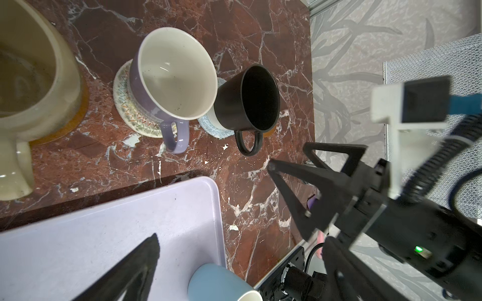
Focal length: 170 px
Operator: First claim: the beige cup at column 41, row 78 is closer to the camera than the light blue cup at column 215, row 284. Second claim: the light blue cup at column 215, row 284 is closer to the camera than the beige cup at column 41, row 78. Which should be accepted, the second claim or the first claim? Return JSON.
Robot: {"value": "the first claim"}
Operator: For a time-of-flight sensor at the lens, would the beige cup at column 41, row 78 or the light blue cup at column 215, row 284 return its echo later? Answer the beige cup at column 41, row 78 or the light blue cup at column 215, row 284. Return JSON.
Robot: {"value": "the light blue cup"}
Operator: If a robot sorting these two by position mixed up its rule and ordered them left-to-right instead of right-to-left, which comes first, the black cup at column 241, row 117 or the beige cup at column 41, row 78? Return JSON.
Robot: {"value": "the beige cup"}
Operator: Imagine wiping the image blank with a sideways stroke beginning at the right border. Does the beige cup at column 41, row 78 vanish ahead of the centre point? Return JSON.
Robot: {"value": "no"}
